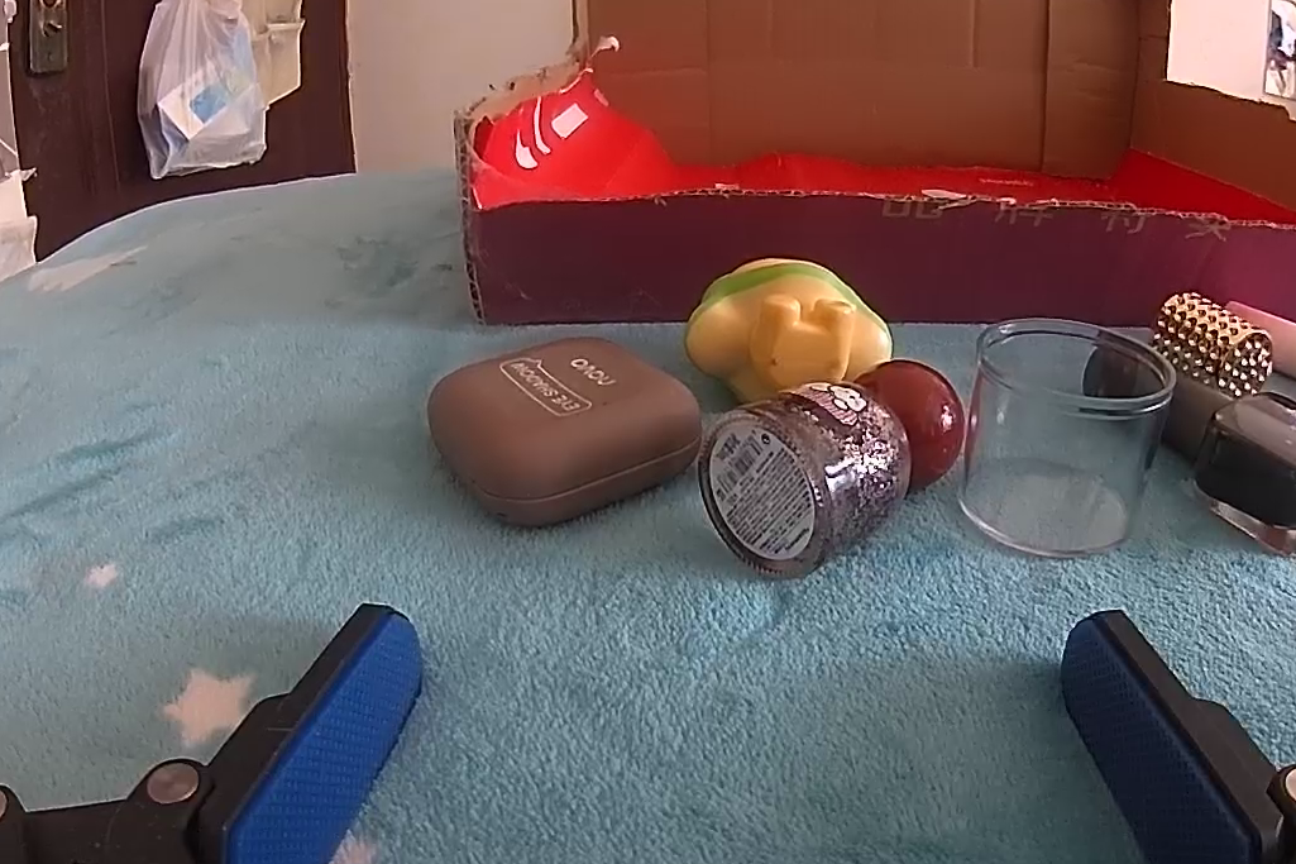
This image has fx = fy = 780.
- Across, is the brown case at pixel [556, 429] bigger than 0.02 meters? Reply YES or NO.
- YES
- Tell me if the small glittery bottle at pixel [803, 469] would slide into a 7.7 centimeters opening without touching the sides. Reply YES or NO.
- YES
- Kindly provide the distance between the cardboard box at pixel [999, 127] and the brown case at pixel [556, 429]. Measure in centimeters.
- 40.8 centimeters
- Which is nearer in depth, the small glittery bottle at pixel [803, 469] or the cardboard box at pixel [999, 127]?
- The small glittery bottle
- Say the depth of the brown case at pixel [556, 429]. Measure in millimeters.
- 140 millimeters
